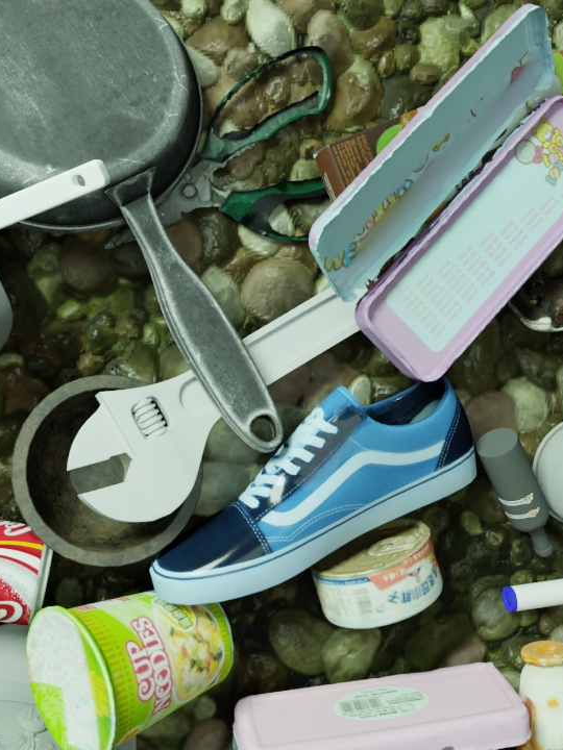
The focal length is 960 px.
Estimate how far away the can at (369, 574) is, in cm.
65.4
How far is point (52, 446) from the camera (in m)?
0.60
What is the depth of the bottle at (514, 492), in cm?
68.7
